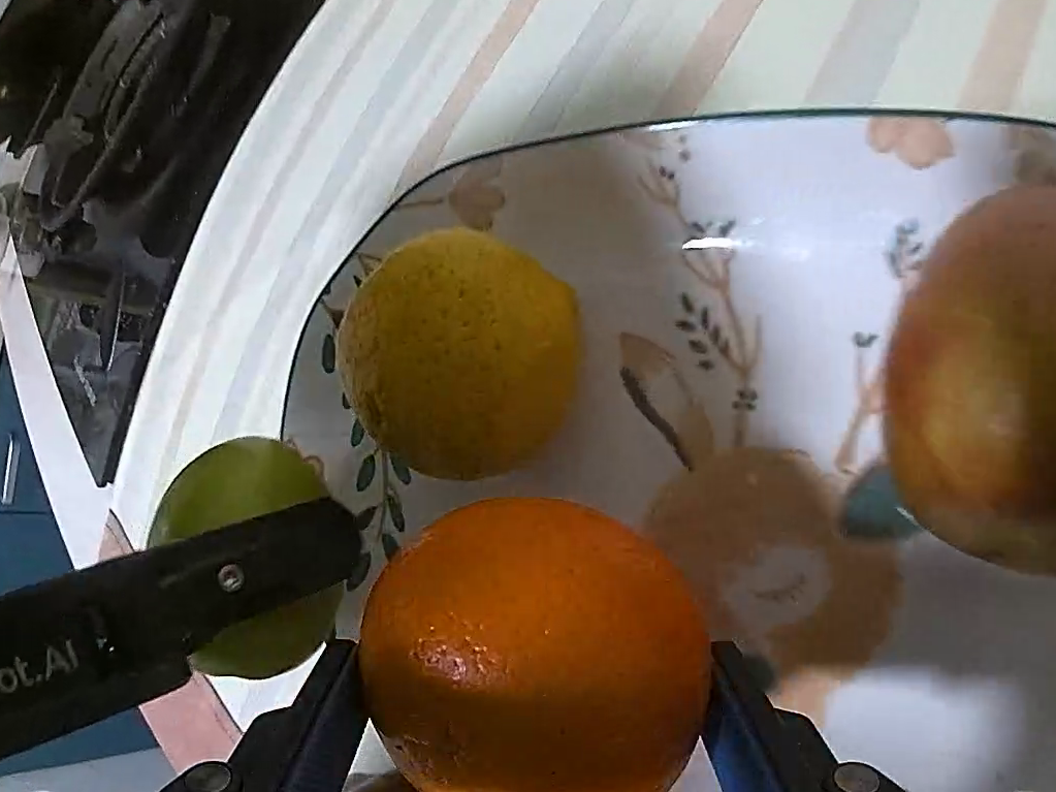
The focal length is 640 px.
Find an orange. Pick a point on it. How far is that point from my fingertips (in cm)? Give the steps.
Where the fingertips would meet: at (534, 664), depth ~ 12.9 cm
Orange: at (536, 651), depth ~ 9.0 cm
Ahead = object depth - fingertip depth = 9.0 - 12.9 = -3.9 cm
Right of the fingertips ~ 0.0 cm
Down from the fingertips ~ -1.3 cm
Distance = sqrt(ahead**2 + right**2 + down**2) = sqrt((-3.9)**2 + 0.0**2 + (-1.3)**2) = 4.1 cm
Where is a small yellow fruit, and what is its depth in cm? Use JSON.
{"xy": [461, 334], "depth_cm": 12.4}
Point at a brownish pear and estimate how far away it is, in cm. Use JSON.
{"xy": [1047, 371], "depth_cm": 6.1}
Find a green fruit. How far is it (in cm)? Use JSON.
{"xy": [244, 478], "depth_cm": 13.9}
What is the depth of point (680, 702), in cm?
9.4
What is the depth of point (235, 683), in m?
0.255
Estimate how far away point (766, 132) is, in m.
0.119
